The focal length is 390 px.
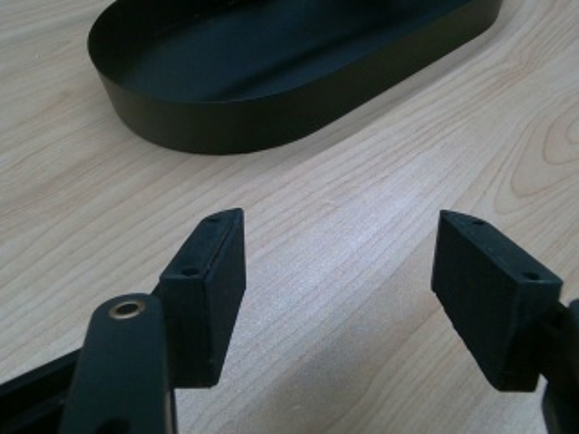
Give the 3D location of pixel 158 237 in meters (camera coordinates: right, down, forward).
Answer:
(-0.055, 0.009, 0.168)

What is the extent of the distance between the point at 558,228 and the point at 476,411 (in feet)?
0.284

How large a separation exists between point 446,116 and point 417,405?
0.486 ft

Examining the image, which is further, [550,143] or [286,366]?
[550,143]

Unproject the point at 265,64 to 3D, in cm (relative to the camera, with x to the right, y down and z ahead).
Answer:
(-1.5, -9.4, 24.2)

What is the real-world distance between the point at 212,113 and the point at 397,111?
100 millimetres

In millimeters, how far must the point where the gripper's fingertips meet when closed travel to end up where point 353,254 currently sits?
47

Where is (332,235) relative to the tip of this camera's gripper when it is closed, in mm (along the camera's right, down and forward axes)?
(4, 0, 51)

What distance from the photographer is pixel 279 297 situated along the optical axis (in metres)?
0.148

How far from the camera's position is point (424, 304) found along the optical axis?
14.3 centimetres

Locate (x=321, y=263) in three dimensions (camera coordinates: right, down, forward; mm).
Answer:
(13, 18, 156)

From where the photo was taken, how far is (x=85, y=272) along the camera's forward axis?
0.523 feet

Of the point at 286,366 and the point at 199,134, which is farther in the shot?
the point at 199,134

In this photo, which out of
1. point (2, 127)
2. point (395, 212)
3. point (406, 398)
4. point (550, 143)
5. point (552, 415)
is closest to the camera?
point (552, 415)

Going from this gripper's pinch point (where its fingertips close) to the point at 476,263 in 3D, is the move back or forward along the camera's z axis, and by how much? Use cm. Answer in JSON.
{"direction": "back", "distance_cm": 3.3}

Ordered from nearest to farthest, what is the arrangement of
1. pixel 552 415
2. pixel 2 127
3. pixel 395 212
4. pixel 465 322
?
1. pixel 552 415
2. pixel 465 322
3. pixel 395 212
4. pixel 2 127

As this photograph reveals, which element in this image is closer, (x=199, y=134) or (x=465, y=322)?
(x=465, y=322)

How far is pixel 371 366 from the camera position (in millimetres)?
130

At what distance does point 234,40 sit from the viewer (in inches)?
10.26

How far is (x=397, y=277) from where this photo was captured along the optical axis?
15.0 cm

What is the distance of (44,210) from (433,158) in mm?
183

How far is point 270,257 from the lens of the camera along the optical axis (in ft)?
0.521

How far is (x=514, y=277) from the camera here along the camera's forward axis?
0.068 m

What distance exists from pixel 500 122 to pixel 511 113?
0.036ft

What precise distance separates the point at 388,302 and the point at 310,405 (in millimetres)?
46

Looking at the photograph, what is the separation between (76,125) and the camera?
219 millimetres

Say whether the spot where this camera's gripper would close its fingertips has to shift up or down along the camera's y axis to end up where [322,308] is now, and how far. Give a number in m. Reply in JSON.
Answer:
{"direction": "down", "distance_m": 0.026}
